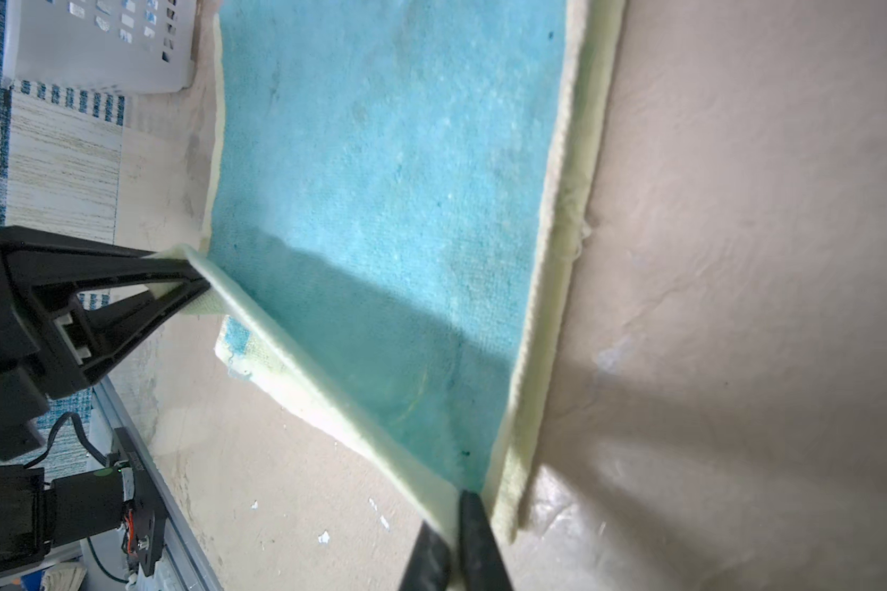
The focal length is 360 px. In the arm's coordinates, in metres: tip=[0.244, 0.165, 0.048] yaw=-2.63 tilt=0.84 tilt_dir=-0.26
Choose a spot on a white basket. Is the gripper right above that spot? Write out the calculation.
White basket: pixel (95, 45)
Spot straight below the gripper: (509, 483)
Gap right in the image: about -0.304 m
Gap up in the image: about 0.251 m
Image right, in the arm's axes = (cos(yaw), sin(yaw)) = (cos(-2.63), sin(-2.63)) = (-0.872, -0.490)
Image up, in the arm's axes = (-sin(yaw), cos(yaw)) = (0.490, -0.872)
Move = gap right * image right + gap up * image up = -0.304 * (-0.872, -0.490) + 0.251 * (0.490, -0.872) = (0.388, -0.070) m
Goal = tip + move = (0.244, 0.165) + (0.388, -0.070) = (0.632, 0.095) m
Length of the move = sqrt(0.388^2 + (-0.070)^2) = 0.394 m
Lined up (within 0.02 m)? 0.394 >= 0.02, so no
